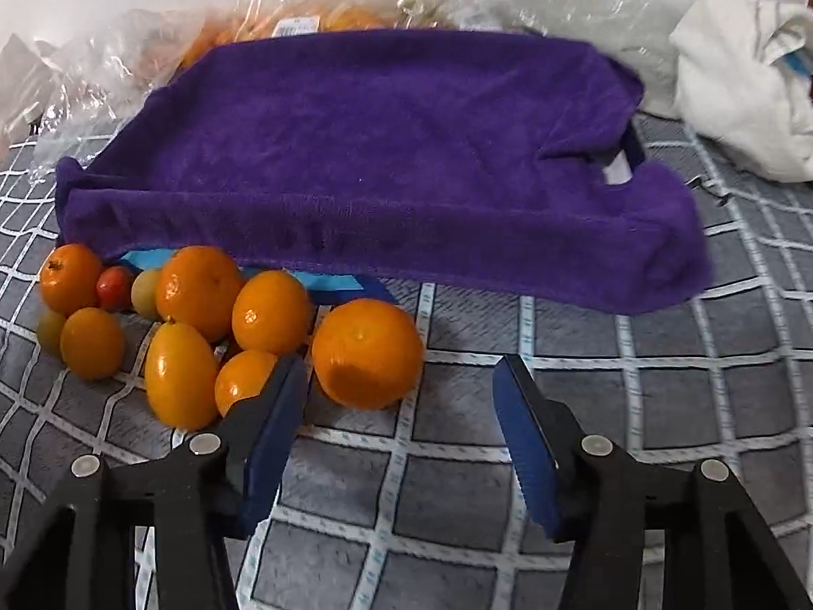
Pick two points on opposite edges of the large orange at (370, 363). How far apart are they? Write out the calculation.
True size ≈ 4.0 cm
Edges: (341, 302), (390, 405)
Size in pixels = √((390 - 341)² + (405 - 302)²) = 114 px
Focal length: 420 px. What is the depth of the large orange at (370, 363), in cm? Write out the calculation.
Depth = focal length × true size / size in pixels = 420 × 4.0 / 114 = 14.7 cm
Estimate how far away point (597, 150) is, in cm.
21.1
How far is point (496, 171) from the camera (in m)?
0.219
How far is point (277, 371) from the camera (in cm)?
10.3
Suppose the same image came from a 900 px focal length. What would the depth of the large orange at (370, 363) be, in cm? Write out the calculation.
Depth = focal length × true size / size in pixels = 900 × 4.0 / 114 = 31.6 cm
